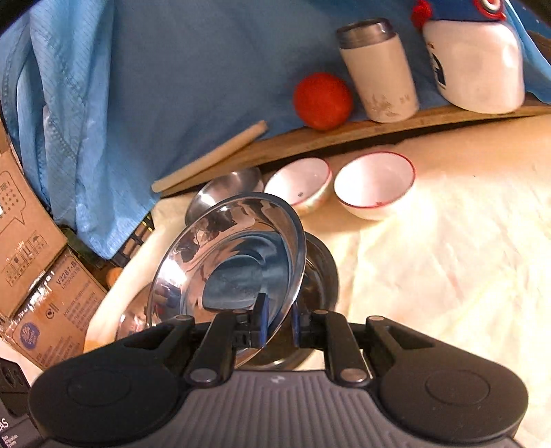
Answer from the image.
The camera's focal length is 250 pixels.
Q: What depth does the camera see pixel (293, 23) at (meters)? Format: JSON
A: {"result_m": 0.207}
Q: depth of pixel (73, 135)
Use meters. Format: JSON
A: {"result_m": 0.233}
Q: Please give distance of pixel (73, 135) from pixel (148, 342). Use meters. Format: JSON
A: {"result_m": 0.325}
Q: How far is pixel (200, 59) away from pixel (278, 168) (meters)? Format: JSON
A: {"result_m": 0.204}
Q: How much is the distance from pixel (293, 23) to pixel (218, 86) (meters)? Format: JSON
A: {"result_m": 0.154}
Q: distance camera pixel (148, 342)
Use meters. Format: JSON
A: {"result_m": 0.072}
